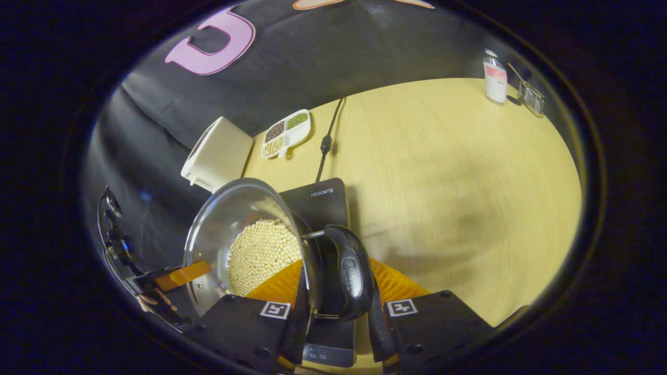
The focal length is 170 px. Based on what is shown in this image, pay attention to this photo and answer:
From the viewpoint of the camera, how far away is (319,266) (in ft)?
0.424

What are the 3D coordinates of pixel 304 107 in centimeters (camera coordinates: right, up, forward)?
(-8.8, 28.2, 43.2)

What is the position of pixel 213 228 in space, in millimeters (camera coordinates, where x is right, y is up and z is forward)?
(-204, -71, 224)

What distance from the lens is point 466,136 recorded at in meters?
0.217

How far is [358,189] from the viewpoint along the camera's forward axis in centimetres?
26.6

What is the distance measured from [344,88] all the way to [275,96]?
19.1 cm

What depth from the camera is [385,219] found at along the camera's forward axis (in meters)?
0.225

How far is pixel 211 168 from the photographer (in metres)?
0.336

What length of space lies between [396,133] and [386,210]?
0.557 ft

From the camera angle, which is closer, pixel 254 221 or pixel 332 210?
pixel 332 210

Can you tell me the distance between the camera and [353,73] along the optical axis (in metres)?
0.331

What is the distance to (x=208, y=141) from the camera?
327 mm

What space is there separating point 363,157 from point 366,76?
0.282m

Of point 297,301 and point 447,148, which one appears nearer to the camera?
point 297,301

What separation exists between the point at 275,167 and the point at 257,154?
124 mm

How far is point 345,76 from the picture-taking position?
1.117 feet

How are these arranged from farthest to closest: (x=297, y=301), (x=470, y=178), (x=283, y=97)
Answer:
(x=283, y=97) → (x=470, y=178) → (x=297, y=301)

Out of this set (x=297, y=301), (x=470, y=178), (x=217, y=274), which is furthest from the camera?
(x=217, y=274)

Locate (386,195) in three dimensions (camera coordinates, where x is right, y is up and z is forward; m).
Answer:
(0.078, -0.006, 0.241)

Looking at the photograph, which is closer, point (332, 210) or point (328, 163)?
point (332, 210)

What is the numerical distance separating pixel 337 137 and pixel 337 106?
0.129 metres

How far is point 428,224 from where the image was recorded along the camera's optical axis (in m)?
0.195

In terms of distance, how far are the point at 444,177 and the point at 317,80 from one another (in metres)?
0.395
